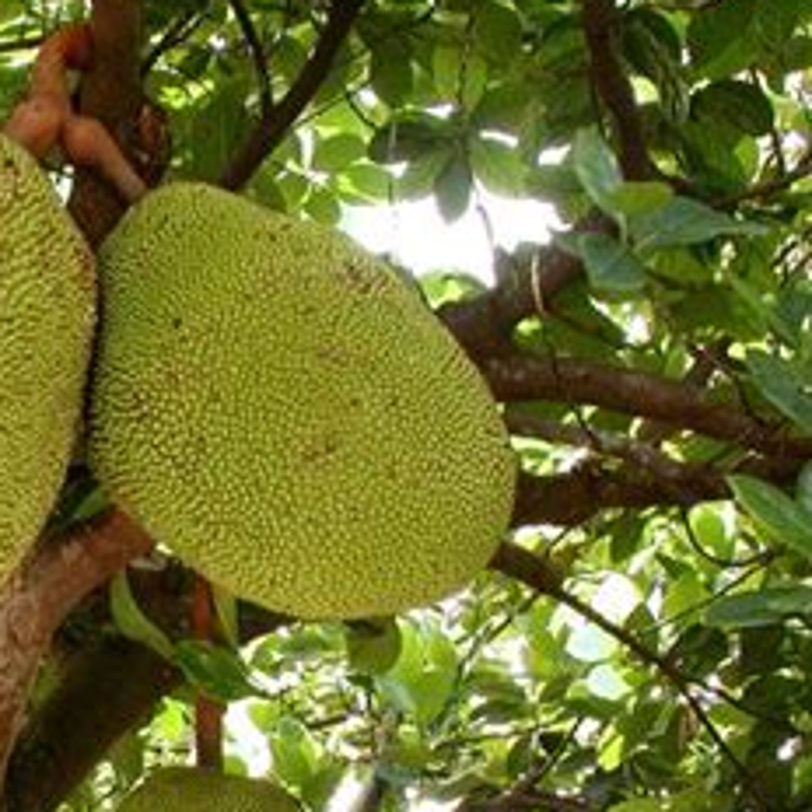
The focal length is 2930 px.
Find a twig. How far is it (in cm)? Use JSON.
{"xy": [638, 400], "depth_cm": 263.5}
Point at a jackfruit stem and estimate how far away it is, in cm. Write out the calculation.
Location: (201, 698)
Endpoints: (201, 579), (211, 768)
Apparent span = sqrt((211 - 201)**2 + (768 - 579)**2) = 189 px
True span ~ 20.1 cm
Distance from the camera = focal length * true span / apparent span = 2930 * 20.1 / 189 = 311.6 cm
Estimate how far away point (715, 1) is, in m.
2.748
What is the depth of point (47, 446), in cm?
242.2
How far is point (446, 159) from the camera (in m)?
3.004
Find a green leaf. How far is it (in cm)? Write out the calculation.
Location: (684, 225)
Endpoints: (628, 229), (764, 229)
Apparent span = 764 - 628 = 136 px
True span ~ 10.2 cm
Distance from the camera = focal length * true span / apparent span = 2930 * 10.2 / 136 = 219.7 cm
